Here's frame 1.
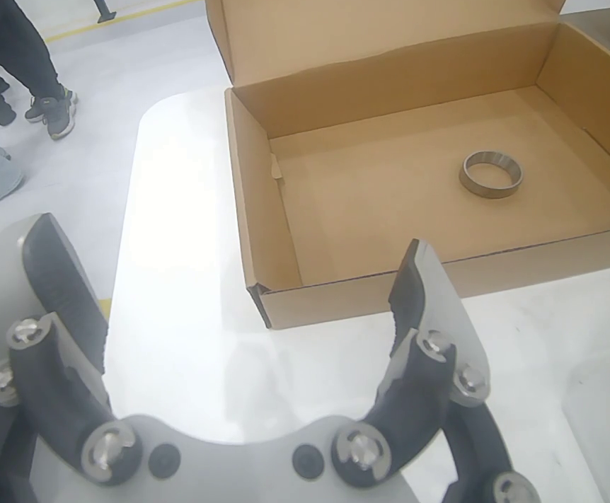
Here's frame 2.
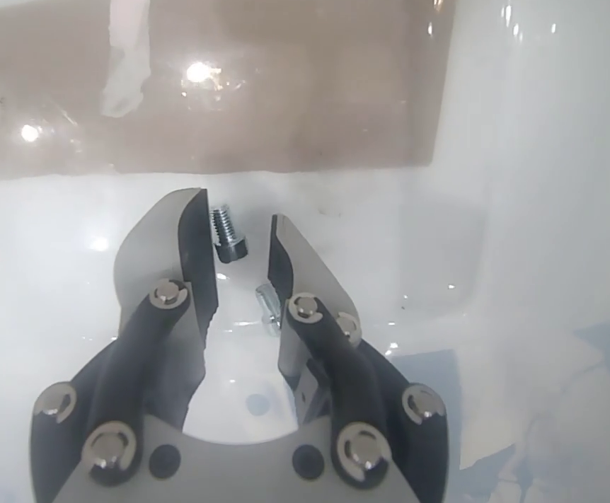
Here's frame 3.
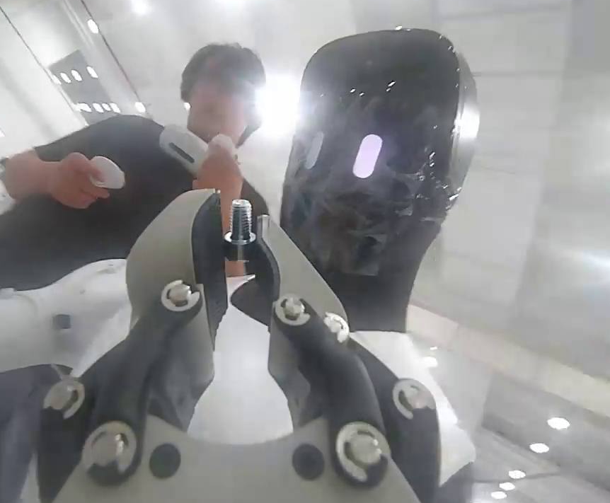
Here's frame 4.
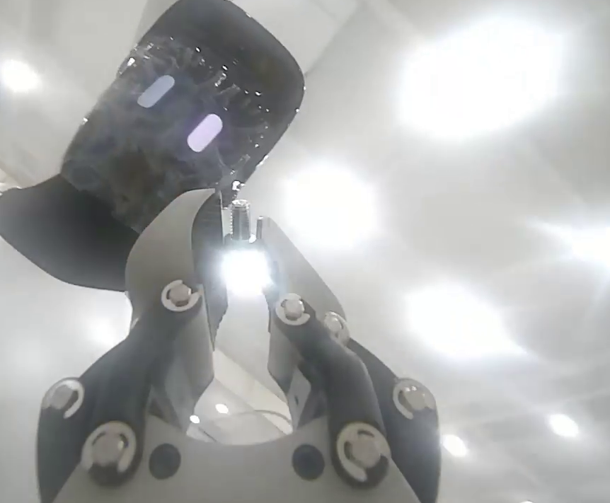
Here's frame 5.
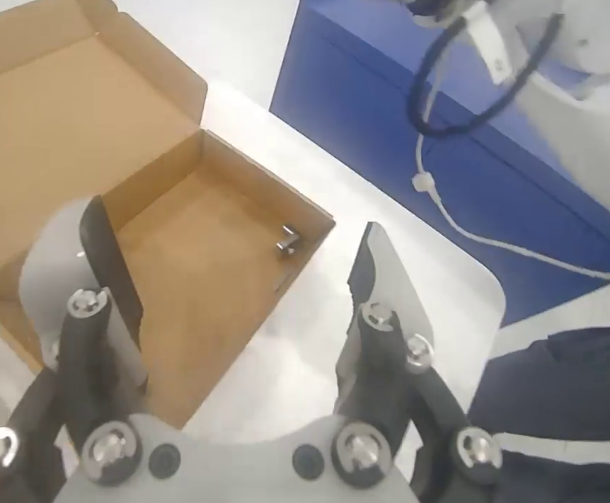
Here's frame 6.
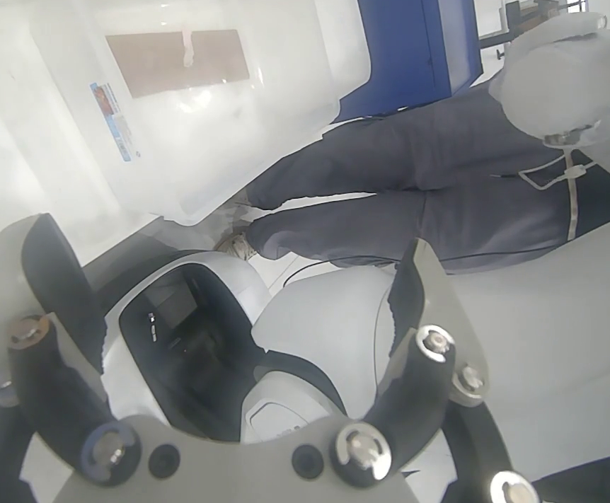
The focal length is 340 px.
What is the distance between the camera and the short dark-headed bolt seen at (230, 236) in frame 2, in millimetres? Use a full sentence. The short dark-headed bolt seen at (230, 236) in frame 2 sits 124 mm from the camera.
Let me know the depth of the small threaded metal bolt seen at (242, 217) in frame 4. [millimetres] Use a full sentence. The estimated depth of the small threaded metal bolt seen at (242, 217) in frame 4 from the camera is 127 mm.
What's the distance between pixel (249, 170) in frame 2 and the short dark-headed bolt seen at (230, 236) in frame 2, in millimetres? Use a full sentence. Measured point to point, pixel (249, 170) in frame 2 and the short dark-headed bolt seen at (230, 236) in frame 2 are 25 mm apart.
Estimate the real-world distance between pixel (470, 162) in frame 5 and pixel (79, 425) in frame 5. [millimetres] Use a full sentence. In the real scene, pixel (470, 162) in frame 5 and pixel (79, 425) in frame 5 are separated by 592 mm, point to point.
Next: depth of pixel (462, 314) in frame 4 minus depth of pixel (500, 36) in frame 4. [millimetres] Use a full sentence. Along the optical axis, pixel (462, 314) in frame 4 lies beyond pixel (500, 36) in frame 4 by 918 mm.
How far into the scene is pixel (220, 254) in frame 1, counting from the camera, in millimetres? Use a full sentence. From the lens, pixel (220, 254) in frame 1 is about 290 mm away.
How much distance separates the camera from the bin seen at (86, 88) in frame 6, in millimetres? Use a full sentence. The bin seen at (86, 88) in frame 6 lies at roughly 214 mm from the camera.
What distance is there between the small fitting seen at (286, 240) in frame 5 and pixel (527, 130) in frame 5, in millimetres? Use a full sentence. Taking depth into account, the small fitting seen at (286, 240) in frame 5 and pixel (527, 130) in frame 5 are 387 mm apart.
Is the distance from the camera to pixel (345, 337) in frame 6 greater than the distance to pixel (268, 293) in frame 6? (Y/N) N
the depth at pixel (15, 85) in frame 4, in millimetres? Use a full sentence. In camera coordinates, pixel (15, 85) in frame 4 has a depth of 3700 mm.
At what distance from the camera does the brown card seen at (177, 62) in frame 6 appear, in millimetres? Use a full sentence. The z-distance from the camera to the brown card seen at (177, 62) in frame 6 is 336 mm.
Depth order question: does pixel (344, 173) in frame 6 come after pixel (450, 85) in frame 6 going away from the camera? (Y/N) Y
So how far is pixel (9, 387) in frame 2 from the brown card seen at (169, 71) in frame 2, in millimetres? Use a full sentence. The direct distance between pixel (9, 387) in frame 2 and the brown card seen at (169, 71) in frame 2 works out to 219 mm.
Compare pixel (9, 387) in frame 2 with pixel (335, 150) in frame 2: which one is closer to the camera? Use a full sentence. From the camera's viewpoint, the closer of pixel (9, 387) in frame 2 and pixel (335, 150) in frame 2 is pixel (335, 150) in frame 2.
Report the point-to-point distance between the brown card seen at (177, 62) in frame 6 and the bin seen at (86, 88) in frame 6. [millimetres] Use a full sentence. The real-world distance between the brown card seen at (177, 62) in frame 6 and the bin seen at (86, 88) in frame 6 is approximately 151 mm.
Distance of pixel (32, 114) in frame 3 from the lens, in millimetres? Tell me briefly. Pixel (32, 114) in frame 3 is at a depth of 5577 mm.
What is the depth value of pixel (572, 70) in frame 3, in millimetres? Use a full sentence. The picture puts pixel (572, 70) in frame 3 at a depth of 3591 mm.
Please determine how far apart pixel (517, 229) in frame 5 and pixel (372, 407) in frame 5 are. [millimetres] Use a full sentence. The estimated distance from pixel (372, 407) in frame 5 to pixel (517, 229) in frame 5 is 585 mm.
